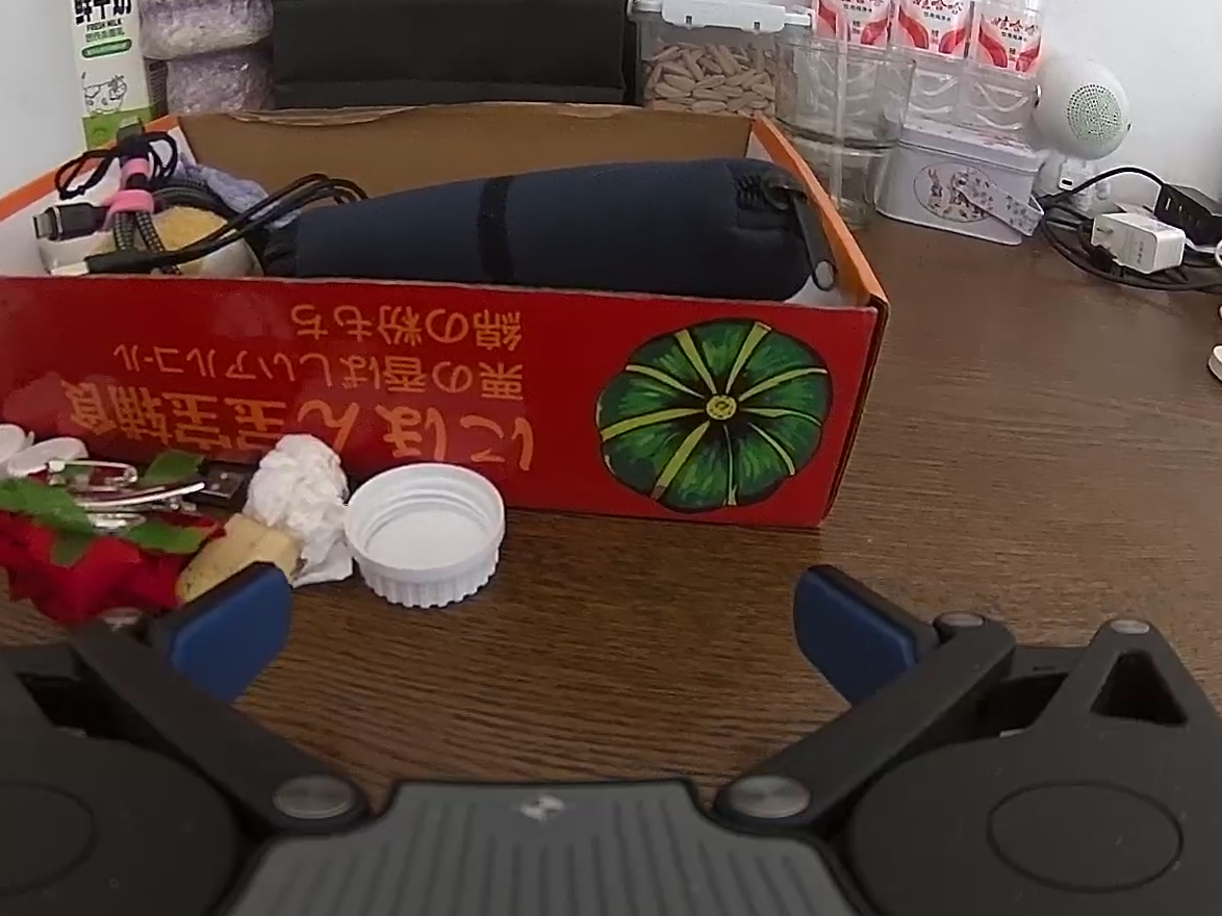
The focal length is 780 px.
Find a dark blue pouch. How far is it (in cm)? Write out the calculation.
Pixel: (544, 229)
Endpoints: (540, 288), (545, 171)
Apparent size = sqrt((545 - 540)**2 + (288 - 171)**2) = 117 px
True size ~ 2.7 cm
Distance = focal length * true size / apparent size = 780 * 2.7 / 117 = 18.0 cm
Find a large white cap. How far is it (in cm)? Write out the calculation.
Pixel: (430, 536)
Endpoints: (345, 535), (504, 535)
Apparent size = 504 - 345 = 159 px
True size ~ 4.0 cm
Distance = focal length * true size / apparent size = 780 * 4.0 / 159 = 19.6 cm
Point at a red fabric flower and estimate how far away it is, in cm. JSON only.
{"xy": [79, 576], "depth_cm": 14.8}
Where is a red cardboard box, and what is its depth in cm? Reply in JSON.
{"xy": [378, 396], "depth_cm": 20.1}
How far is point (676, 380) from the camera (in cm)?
18.8
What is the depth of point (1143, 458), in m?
0.24
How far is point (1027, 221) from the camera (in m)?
0.42
